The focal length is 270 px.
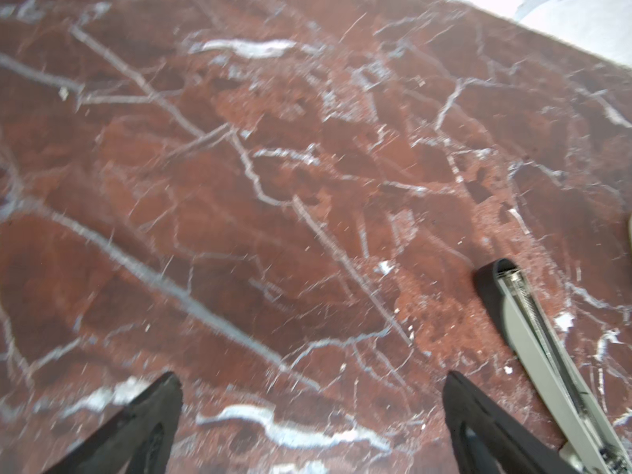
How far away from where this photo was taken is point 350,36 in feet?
0.94

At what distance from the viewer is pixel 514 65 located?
33.7 centimetres

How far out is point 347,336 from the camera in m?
0.20

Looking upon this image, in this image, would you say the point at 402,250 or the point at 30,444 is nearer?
the point at 30,444

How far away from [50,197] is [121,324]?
0.10 m

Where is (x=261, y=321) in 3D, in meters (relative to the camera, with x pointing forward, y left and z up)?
(0.186, 0.038, -0.055)

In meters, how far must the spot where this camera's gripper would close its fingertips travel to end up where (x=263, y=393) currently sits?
0.10

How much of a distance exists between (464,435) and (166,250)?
0.19 meters

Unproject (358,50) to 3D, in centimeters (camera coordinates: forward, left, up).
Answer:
(28.4, -4.5, 18.6)

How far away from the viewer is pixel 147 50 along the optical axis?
227mm

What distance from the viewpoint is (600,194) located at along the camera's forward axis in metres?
0.30

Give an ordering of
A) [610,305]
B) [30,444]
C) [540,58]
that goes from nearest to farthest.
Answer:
[30,444] → [610,305] → [540,58]

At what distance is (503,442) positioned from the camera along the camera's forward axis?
6.6cm

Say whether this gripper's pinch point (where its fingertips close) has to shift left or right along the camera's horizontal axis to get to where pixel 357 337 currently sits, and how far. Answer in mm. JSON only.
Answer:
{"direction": "right", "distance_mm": 33}

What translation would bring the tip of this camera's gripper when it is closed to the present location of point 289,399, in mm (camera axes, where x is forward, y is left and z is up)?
(81, 15, -50)

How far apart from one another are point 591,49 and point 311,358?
22.57 inches

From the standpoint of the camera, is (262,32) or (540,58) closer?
(262,32)

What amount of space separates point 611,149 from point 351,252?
0.37m

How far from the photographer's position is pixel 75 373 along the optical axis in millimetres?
155

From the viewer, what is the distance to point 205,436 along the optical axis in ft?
0.53

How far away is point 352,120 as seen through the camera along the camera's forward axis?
255mm

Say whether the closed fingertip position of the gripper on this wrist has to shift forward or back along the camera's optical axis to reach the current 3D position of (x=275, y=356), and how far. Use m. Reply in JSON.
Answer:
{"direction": "forward", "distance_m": 0.087}

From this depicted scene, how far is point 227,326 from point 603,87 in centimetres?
54.6

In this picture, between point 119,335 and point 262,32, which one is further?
point 262,32

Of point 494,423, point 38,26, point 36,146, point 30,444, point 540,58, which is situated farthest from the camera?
point 540,58

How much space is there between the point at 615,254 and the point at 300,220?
1.084 feet

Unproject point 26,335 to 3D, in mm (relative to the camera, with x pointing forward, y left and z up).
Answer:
(154, 172, -55)
